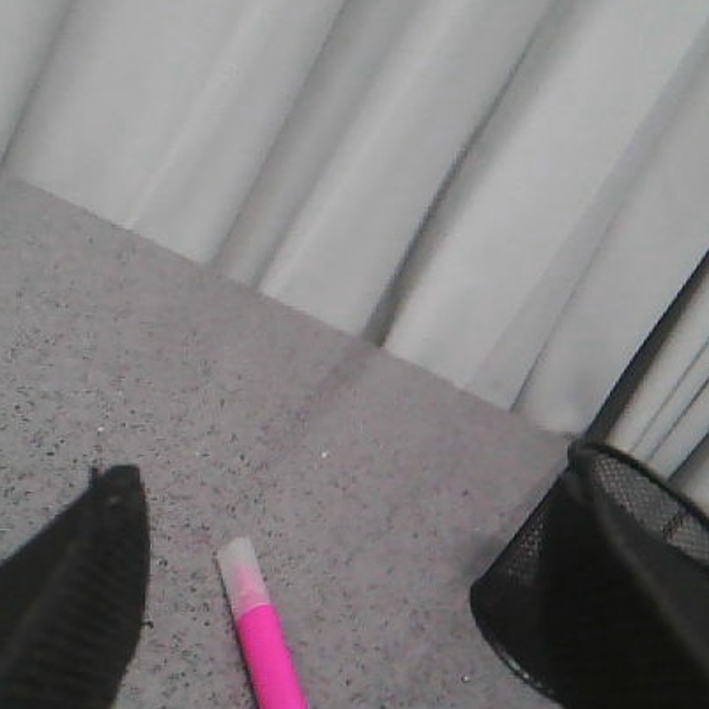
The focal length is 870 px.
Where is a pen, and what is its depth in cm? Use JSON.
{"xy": [269, 665], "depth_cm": 31.3}
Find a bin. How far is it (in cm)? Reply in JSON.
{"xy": [580, 575], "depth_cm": 11.0}
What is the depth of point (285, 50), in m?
0.58
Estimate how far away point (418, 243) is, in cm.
70.4
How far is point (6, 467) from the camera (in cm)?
34.4
